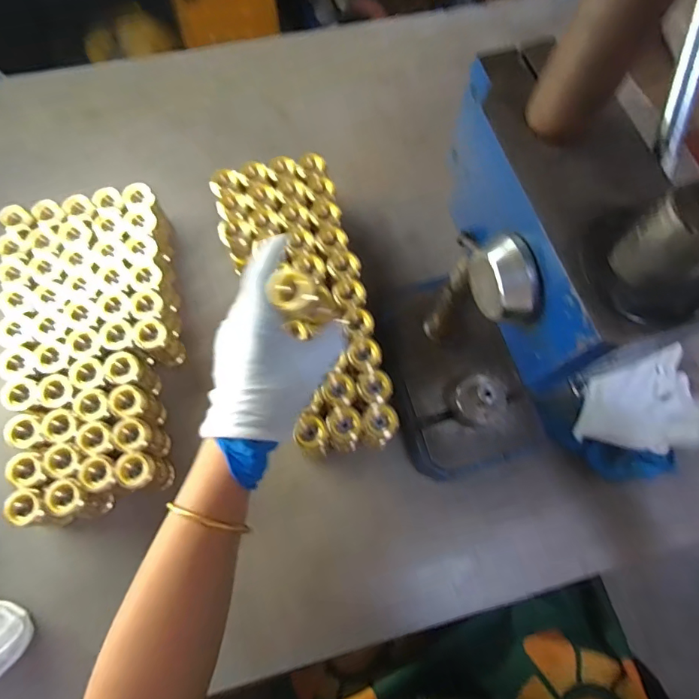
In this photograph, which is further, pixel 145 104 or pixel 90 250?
pixel 145 104

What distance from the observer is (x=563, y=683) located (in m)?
0.432

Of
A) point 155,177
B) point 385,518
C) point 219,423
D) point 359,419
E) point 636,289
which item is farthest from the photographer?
point 155,177

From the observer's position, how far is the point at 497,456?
0.439 metres

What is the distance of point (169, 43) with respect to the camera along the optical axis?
1316mm

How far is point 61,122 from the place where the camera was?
2.017 feet

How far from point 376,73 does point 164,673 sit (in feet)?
2.380

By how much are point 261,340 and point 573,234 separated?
0.203 metres

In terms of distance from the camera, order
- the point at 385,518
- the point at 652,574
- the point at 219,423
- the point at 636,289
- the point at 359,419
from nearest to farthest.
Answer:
the point at 636,289 → the point at 219,423 → the point at 359,419 → the point at 385,518 → the point at 652,574

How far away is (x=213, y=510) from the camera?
0.308 meters

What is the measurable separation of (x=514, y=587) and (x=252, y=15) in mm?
1343

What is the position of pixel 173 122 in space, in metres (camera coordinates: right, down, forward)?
(-0.232, -0.298, 0.603)

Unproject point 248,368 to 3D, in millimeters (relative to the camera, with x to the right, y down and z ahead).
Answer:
(-70, 13, 316)

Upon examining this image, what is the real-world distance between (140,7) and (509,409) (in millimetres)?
1460

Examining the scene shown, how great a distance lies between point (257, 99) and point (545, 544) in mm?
644

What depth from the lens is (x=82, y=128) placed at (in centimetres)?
60.9

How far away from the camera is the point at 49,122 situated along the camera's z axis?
0.616 metres

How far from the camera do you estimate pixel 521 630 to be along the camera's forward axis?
449 millimetres

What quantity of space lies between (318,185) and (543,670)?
530mm

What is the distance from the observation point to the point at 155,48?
51.51 inches

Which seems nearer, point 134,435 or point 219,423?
point 219,423

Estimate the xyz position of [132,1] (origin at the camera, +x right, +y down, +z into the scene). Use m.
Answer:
(-0.582, -0.933, 1.233)

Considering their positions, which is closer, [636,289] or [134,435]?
[636,289]
